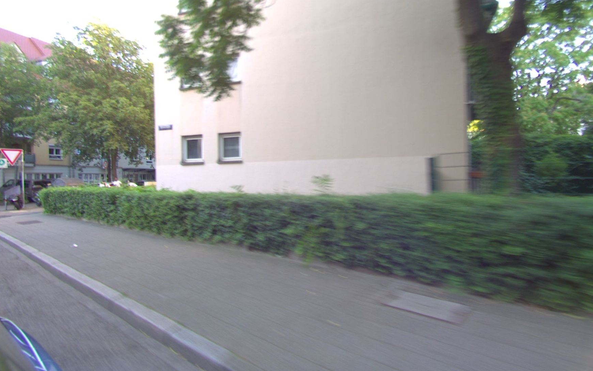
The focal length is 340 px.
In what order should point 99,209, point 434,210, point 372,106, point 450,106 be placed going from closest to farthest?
point 434,210 < point 450,106 < point 372,106 < point 99,209

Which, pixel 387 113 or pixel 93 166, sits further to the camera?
pixel 93 166

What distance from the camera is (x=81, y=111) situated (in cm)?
2221

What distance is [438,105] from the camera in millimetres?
9788

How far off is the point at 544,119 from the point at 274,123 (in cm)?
2525

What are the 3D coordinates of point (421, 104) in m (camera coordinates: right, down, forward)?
(3.70, -2.34, 9.96)

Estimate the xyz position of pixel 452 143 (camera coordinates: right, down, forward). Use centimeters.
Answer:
(452, -117, 970)

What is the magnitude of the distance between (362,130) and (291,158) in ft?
8.23

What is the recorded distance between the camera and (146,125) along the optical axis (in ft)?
82.4

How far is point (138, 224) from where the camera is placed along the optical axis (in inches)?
393

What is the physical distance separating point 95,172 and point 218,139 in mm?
37533

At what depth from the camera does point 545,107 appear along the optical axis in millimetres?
31941

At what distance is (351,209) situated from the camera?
16.3 feet

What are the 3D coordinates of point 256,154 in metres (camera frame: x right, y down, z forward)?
(-1.38, -1.04, 11.75)

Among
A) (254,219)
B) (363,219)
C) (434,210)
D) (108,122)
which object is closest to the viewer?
(434,210)

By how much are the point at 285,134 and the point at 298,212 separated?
6.13m

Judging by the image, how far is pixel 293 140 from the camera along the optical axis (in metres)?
11.3

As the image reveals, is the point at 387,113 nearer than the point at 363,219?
No

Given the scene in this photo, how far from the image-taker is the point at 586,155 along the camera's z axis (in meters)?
15.0

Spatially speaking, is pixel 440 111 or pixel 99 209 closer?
pixel 440 111

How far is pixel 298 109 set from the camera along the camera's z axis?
11243mm

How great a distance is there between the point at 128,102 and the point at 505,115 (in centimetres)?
2316

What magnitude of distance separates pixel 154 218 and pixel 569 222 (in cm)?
857
